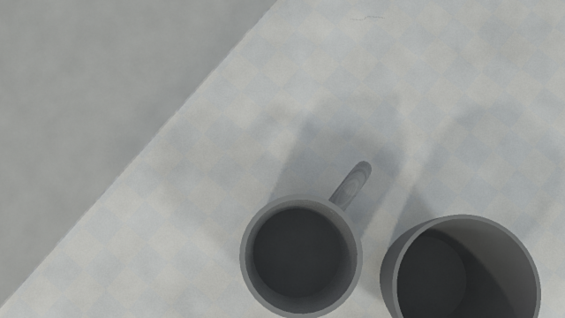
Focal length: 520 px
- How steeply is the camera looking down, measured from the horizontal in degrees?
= 81
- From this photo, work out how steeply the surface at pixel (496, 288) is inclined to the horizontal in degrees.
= 83
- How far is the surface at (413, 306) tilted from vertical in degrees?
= 90
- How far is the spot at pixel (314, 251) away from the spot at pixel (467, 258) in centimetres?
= 10.0
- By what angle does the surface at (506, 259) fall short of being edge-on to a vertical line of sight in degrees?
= 3
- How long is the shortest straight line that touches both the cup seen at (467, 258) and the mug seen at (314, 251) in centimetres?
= 1.6
